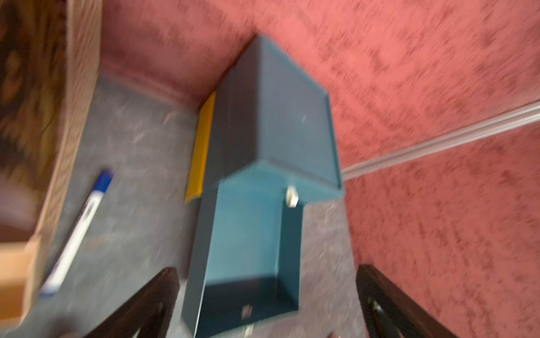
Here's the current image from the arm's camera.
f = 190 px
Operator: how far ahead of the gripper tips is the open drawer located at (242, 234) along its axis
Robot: 194 mm.
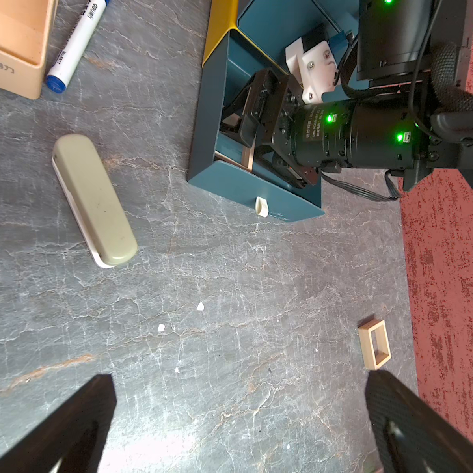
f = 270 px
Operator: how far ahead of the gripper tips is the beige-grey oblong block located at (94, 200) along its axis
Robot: 138 mm.
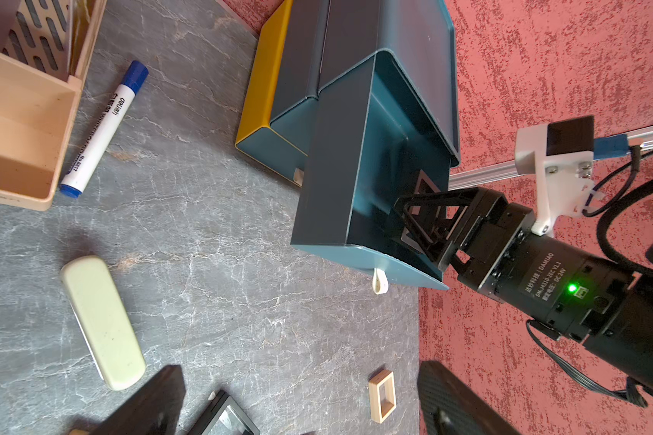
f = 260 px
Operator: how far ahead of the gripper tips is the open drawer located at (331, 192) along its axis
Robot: 125 mm.
